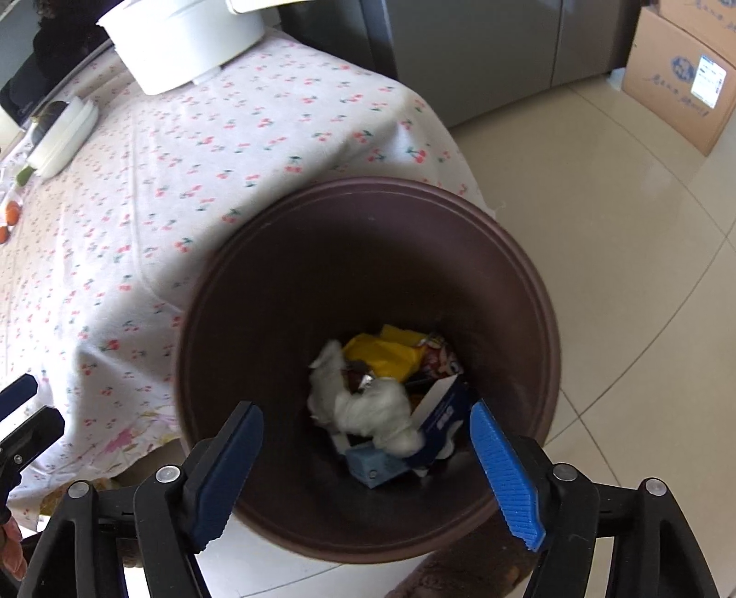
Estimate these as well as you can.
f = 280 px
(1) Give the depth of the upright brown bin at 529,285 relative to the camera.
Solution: Maybe 18.0 centimeters.
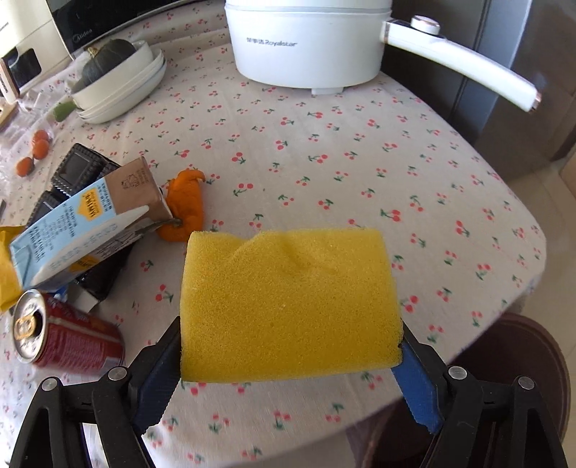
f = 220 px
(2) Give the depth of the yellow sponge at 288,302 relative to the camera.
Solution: Maybe 9.3 centimeters.
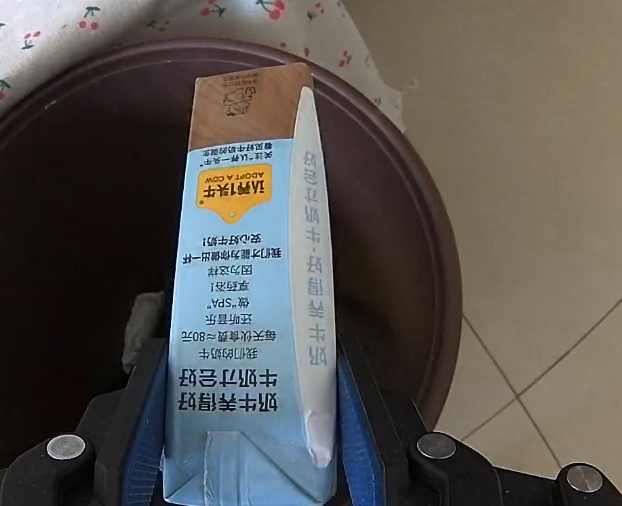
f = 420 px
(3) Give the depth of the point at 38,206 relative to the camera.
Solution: Maybe 24.5 centimeters.
